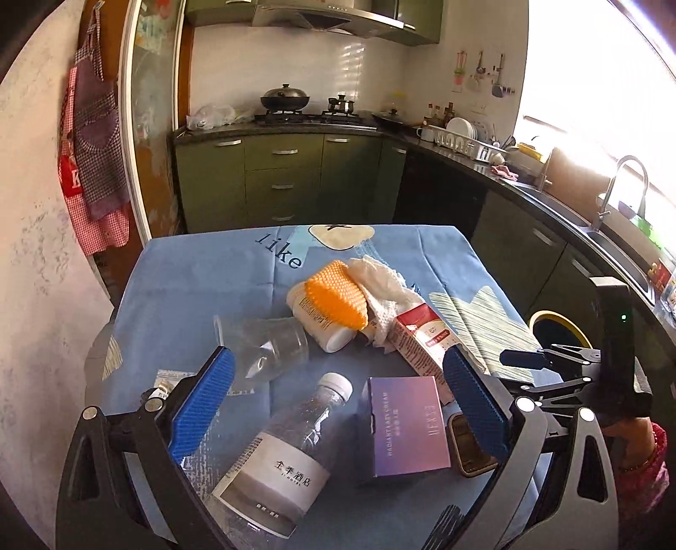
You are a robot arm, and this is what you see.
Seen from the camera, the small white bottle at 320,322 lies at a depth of 26.3 centimetres.
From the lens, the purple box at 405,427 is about 15.1 centimetres away.
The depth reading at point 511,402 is 6.4 centimetres.
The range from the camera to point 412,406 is 16.4 centimetres.
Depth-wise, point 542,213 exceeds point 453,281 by 24.4 centimetres.
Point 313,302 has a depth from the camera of 24.4 centimetres.
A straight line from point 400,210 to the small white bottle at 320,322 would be 135.3 centimetres long.
